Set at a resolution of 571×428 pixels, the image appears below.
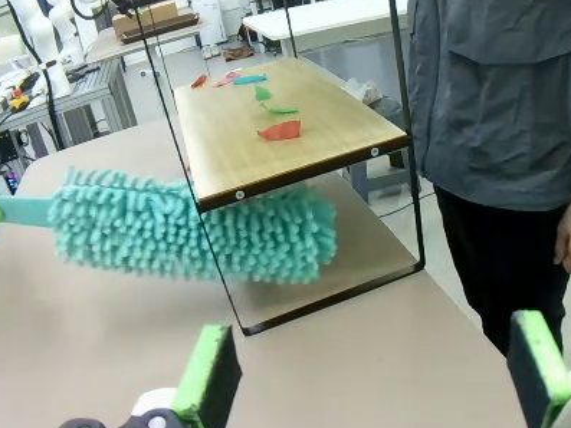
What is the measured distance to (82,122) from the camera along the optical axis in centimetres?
259.0

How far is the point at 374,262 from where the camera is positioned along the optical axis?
0.58 meters

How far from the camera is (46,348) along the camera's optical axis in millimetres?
561

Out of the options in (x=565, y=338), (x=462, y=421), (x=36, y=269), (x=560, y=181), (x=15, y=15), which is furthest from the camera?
(x=15, y=15)

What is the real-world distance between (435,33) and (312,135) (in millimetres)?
273

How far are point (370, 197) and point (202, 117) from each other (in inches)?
73.53

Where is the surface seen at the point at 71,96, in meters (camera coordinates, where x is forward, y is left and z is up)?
(2.265, 1.023, 0.532)

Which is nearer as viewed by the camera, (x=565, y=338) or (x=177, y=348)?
(x=177, y=348)

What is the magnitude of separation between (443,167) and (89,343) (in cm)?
51.0

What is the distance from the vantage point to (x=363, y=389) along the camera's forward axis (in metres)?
0.43

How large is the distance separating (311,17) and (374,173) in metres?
0.81

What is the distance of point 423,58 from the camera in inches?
26.78

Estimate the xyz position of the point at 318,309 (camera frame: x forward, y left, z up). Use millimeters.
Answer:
(532, -33, -100)

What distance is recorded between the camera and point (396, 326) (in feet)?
1.59

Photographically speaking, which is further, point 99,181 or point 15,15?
point 15,15

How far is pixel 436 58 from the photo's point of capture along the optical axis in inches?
25.93

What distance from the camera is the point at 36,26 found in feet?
6.83
